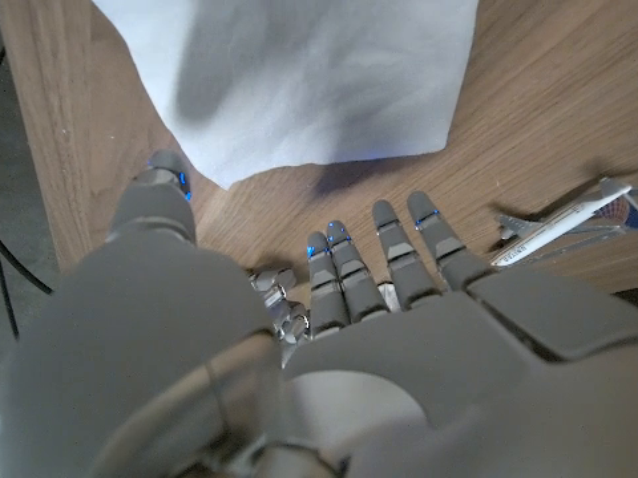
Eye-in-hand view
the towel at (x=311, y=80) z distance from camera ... 14.7 cm
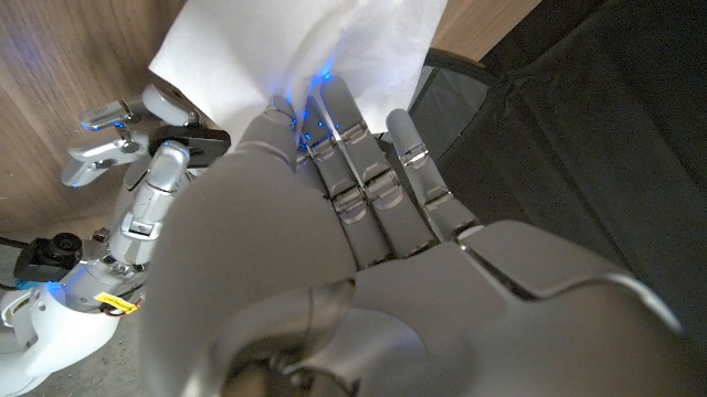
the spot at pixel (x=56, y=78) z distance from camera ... 20.6 cm
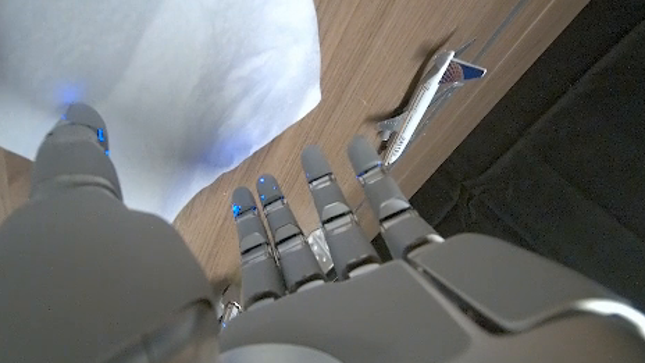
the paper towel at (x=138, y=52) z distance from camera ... 12.4 cm
